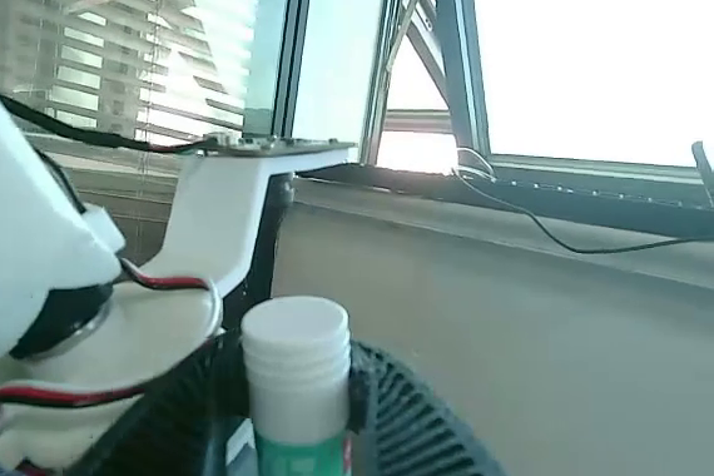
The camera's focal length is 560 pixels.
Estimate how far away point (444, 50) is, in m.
1.036
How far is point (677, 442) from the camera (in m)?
0.423
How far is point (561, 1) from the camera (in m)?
0.889
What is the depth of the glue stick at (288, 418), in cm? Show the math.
Actual size ≈ 2.0 cm
Endpoints: (252, 419), (348, 417)
Apparent size = √((348 - 252)² + (419 - 417)²) = 96 px
Distance = focal length × actual size / apparent size = 560 × 2.0 / 96 = 11.7 cm
